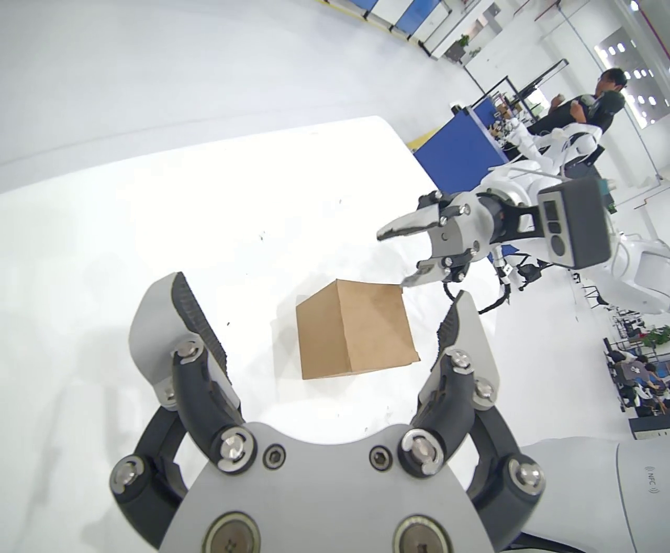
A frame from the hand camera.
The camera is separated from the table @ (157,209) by 0.239 meters.
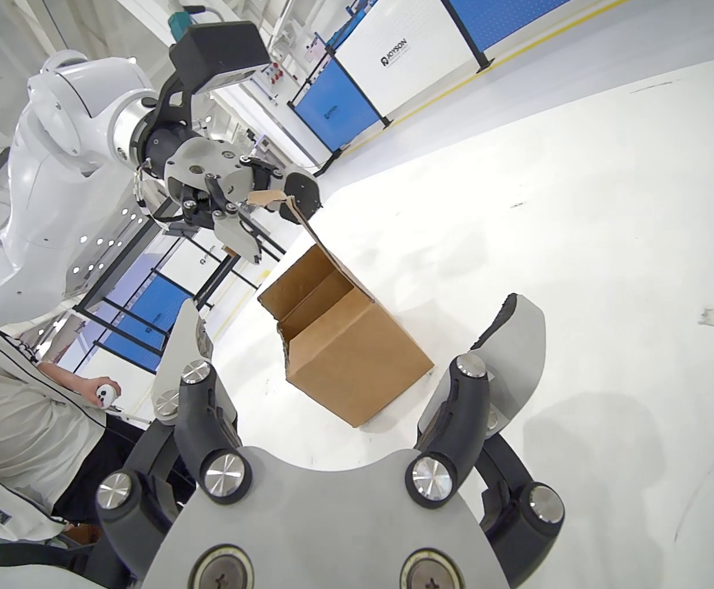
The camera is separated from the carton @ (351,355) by 0.187 meters.
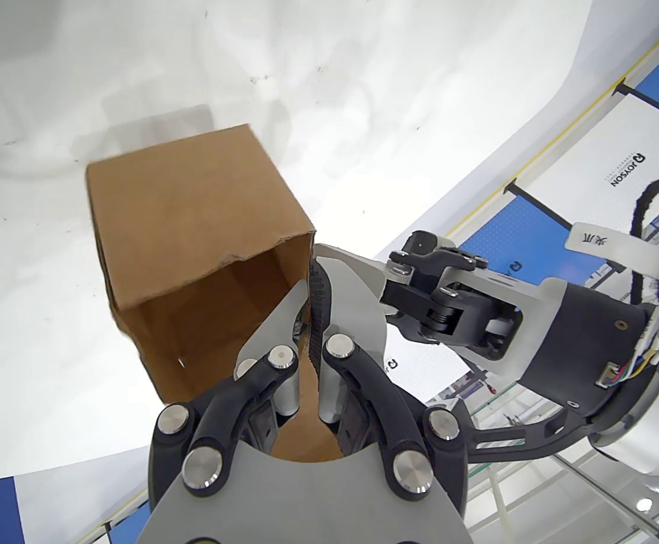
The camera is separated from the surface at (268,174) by 0.132 meters.
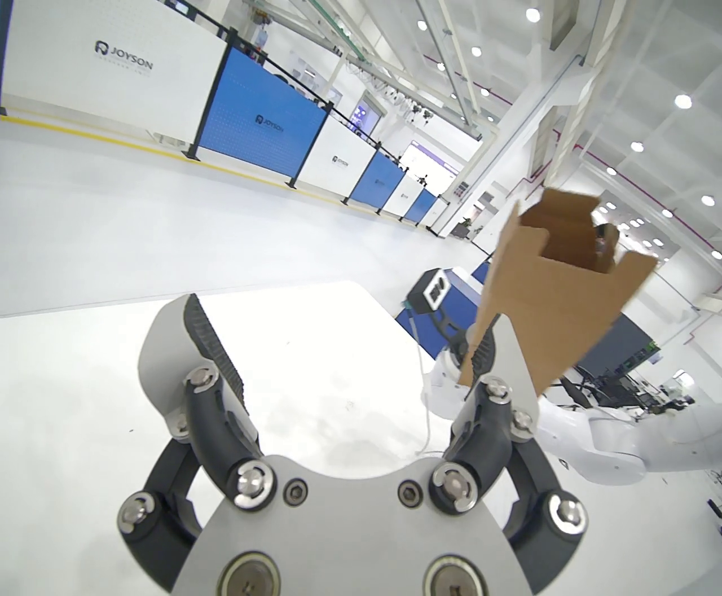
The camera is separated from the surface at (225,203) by 2.357 meters.
